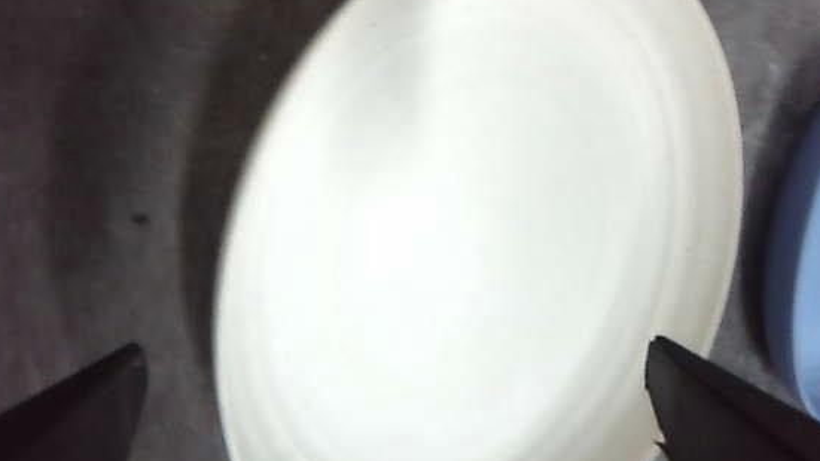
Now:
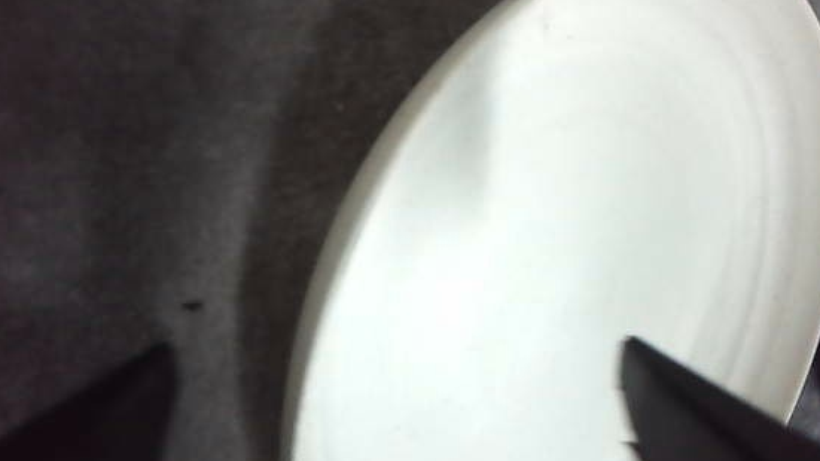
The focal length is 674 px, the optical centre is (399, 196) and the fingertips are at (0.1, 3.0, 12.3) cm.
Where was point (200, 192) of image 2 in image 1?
[143, 122]
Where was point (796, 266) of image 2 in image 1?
[704, 221]
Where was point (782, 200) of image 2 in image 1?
[686, 160]
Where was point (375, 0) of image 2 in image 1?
out of view
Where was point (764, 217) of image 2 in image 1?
[671, 176]
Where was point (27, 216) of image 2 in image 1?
[1, 132]
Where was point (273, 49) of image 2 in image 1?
[202, 6]
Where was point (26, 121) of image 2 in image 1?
out of view
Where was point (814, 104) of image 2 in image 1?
[704, 70]
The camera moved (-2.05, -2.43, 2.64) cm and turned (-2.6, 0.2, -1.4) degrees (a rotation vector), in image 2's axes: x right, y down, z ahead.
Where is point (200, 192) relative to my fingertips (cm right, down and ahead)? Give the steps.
In image 1: (143, 122)
Lens distortion: small
Corrected for the turn = (143, 122) rotated by (2.6, -0.2, 1.4) degrees = (141, 84)
Shift in y = 84 − 192 = -108 px
Pixels from centre = 84 − 196 = -112 px
Depth = (focal length × move down − pixels from centre × move ahead) / shift = (674 × (-2.43) − (-112) × 2.64) / (-108) = (-1637.82 − (-295.68)) / (-108) = -1342.14 / (-108) = 12.4 cm
Right of the camera = (x − centre x) × depth / focal length = (200 − 399) × 12.4 / 674 = -3.7 cm
Down from the camera = (y − centre y) × depth / focal length = (192 − 196) × 12.4 / 674 = -0.1 cm
From the fingertips = (right, down, depth) − fingertips = (-3.7, -0.1, 12.4) − (0.1, 3.0, 12.3) = (-3.8, -3.1, 0.1) cm
Would the fingertips close on that exact spot? no
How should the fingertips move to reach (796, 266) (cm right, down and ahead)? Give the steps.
In image 1: (704, 221)
Lens distortion: small
Corrected for the turn = (704, 221) rotated by (2.6, -0.2, 1.4) degrees = (701, 198)
Shift in x = 701 − 796 = -95 px
Pixels from centre = 701 − 399 = 302 px
Depth = (focal length × move right − pixels from centre × move ahead) / shift = (674 × (-2.05) − 302 × 2.64) / (-95) = (-1381.7 − 797.28) / (-95) = -2178.98 / (-95) = 22.9 cm
Right of the camera = (x − centre x) × depth / focal length = (796 − 399) × 22.9 / 674 = 13.5 cm
Down from the camera = (y − centre y) × depth / focal length = (266 − 196) × 22.9 / 674 = 2.4 cm
From the fingertips = (right, down, depth) − fingertips = (13.5, 2.4, 22.9) − (0.1, 3.0, 12.3) = (13.4, -0.6, 10.6) cm
Would the fingertips close on that exact spot? no
